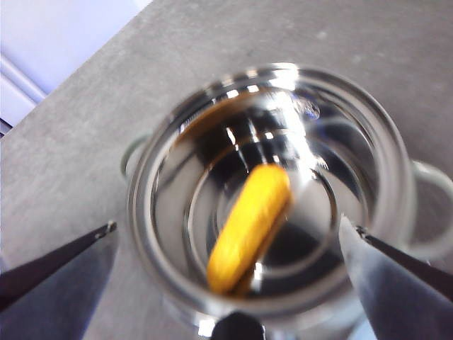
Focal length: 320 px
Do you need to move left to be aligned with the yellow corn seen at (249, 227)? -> No
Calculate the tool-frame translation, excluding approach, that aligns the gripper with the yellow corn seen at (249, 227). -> Right 1.7 centimeters / down 8.6 centimeters
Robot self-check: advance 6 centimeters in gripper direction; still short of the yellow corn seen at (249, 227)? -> Yes
